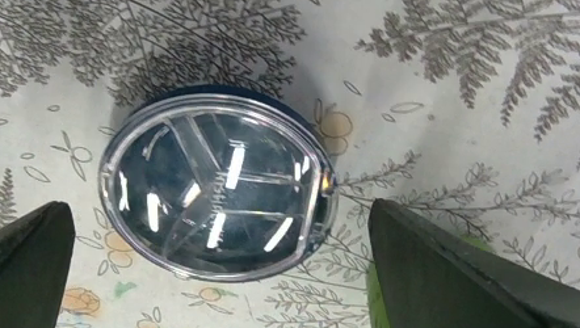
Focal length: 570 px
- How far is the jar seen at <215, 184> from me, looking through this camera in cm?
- It's roughly 18 centimetres from the lens.
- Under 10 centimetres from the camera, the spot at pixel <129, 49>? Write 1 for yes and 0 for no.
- 0
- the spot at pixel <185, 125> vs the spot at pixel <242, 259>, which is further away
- Looks like the spot at pixel <242, 259>.
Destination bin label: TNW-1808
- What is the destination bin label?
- The destination bin label is TNW-1808.
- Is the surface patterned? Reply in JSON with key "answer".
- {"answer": "yes"}
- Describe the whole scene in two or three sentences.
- The camera looks down at a pale surface printed with fern-like leaves and sprigs. A dark oval container with a glossy clear top rests on it, reflecting several bright lights. Dark gripper fingers come in from the lower left and lower right, and part of something green shows beside the right one.
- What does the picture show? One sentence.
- A dark-blue oval container with a clear, shiny lid sits on a plant-patterned surface between two dark gripper fingers.
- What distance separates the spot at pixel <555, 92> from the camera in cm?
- Estimated at 17 centimetres.
